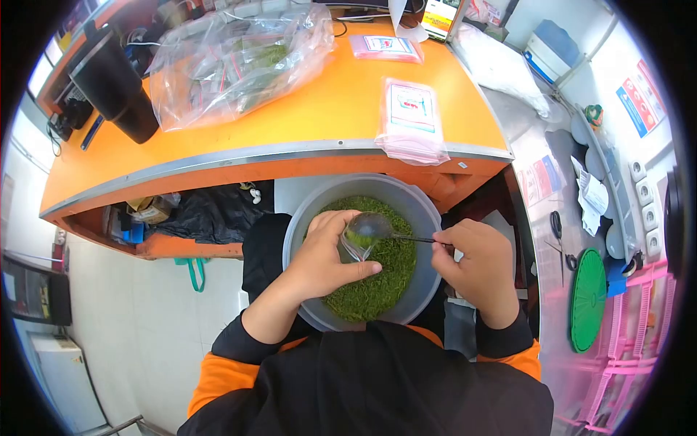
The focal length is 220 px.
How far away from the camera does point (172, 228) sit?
3.023ft

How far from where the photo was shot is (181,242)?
3.016 ft

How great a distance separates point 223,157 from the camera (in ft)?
0.854

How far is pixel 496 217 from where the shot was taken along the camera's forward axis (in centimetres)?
49.8

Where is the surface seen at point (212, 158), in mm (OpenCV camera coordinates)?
(-176, -87, 259)

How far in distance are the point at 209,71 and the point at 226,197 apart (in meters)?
0.871

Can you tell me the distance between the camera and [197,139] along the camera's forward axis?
0.257 m

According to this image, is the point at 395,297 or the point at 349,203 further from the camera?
the point at 349,203

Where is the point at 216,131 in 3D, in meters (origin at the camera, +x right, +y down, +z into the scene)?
(-0.175, -0.127, 0.258)

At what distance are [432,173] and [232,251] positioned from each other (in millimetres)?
872

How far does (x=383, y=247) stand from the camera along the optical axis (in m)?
0.437

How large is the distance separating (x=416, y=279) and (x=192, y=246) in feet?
3.371

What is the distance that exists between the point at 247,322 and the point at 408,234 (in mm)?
320

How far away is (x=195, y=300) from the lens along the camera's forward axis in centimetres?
100.4

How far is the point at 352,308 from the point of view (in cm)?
37.5

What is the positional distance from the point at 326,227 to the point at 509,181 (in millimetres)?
349

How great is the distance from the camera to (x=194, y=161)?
261 millimetres

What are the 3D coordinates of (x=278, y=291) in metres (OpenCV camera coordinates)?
(-0.070, 0.078, 0.235)

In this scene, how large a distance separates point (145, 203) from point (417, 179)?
1103 mm
